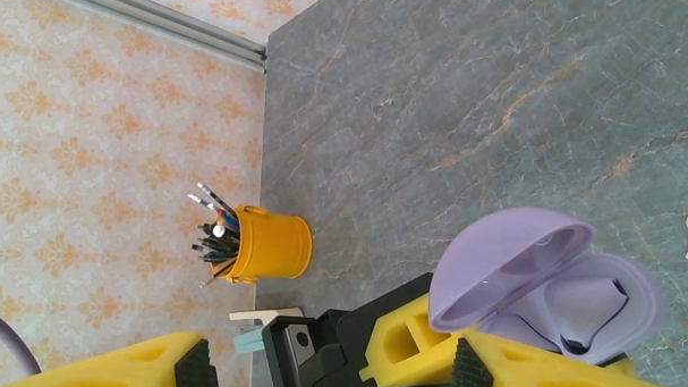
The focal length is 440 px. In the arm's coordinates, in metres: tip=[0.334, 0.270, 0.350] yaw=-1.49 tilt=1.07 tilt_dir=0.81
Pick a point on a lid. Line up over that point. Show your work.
Lid: at (504, 253)
Going straight down, the gripper lands at: (438, 341)
Error right in the image ≈ 0.023 m
Error up in the image ≈ 0.020 m
Image right, in the arm's axes = (cos(yaw), sin(yaw)) = (cos(-1.49), sin(-1.49)) = (0.081, -0.997)
Image up, in the arm's axes = (-sin(yaw), cos(yaw)) = (0.997, 0.081)
Move = error right · image right + error up · image up = 0.023 · (0.081, -0.997) + 0.020 · (0.997, 0.081) = (0.022, -0.021) m
Target = tip + move = (0.334, 0.270) + (0.022, -0.021) = (0.356, 0.249) m
Length of the move = √(0.022² + (-0.021)²) = 0.030 m
Lined up to begin with (within 0.02 m)? 0.030 ≥ 0.02, so no
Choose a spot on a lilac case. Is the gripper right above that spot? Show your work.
Lilac case: at (515, 276)
Going straight down, the gripper lands at: (438, 341)
Error right in the image ≈ 0.018 m
Error up in the image ≈ 0.017 m
Image right, in the arm's axes = (cos(yaw), sin(yaw)) = (cos(-1.49), sin(-1.49)) = (0.081, -0.997)
Image up, in the arm's axes = (-sin(yaw), cos(yaw)) = (0.997, 0.081)
Move = error right · image right + error up · image up = 0.018 · (0.081, -0.997) + 0.017 · (0.997, 0.081) = (0.018, -0.017) m
Target = tip + move = (0.334, 0.270) + (0.018, -0.017) = (0.352, 0.253) m
Length of the move = √(0.018² + (-0.017)²) = 0.025 m
Lined up (within 0.02 m)? 0.025 ≥ 0.02, so no
